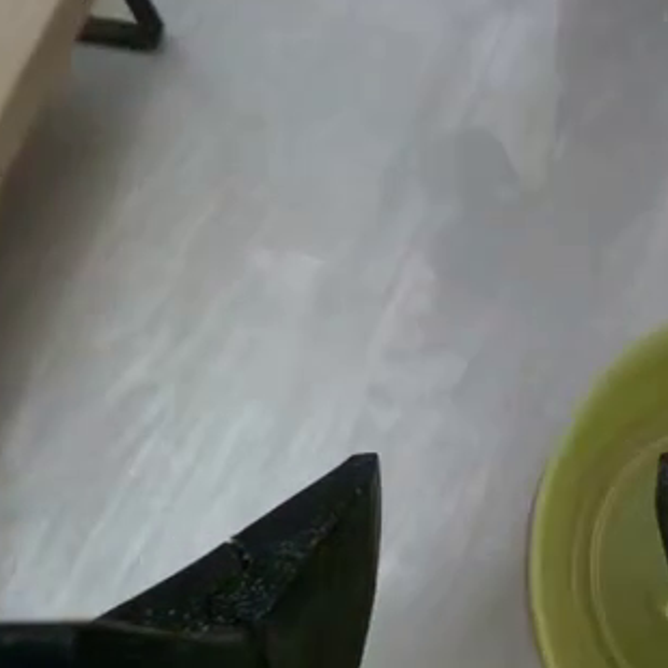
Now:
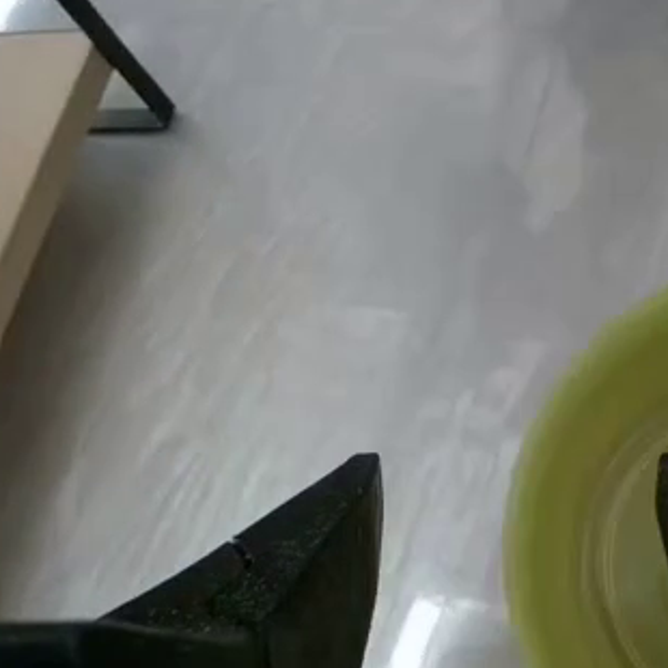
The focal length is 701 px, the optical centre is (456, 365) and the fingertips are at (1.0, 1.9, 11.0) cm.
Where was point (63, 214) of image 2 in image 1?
[44, 119]
